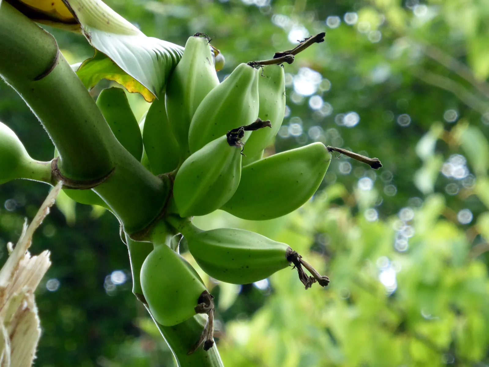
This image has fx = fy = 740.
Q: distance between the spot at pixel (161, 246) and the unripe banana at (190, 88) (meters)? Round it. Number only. 0.13
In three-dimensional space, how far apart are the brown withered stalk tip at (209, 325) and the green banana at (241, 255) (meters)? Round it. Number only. 0.06
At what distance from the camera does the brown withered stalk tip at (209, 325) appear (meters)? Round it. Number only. 0.50
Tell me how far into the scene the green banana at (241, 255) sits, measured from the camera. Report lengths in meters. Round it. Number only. 0.54
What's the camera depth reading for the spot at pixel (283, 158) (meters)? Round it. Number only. 0.56
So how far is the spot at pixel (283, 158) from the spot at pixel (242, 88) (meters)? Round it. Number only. 0.06
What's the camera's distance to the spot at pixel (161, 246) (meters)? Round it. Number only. 0.52
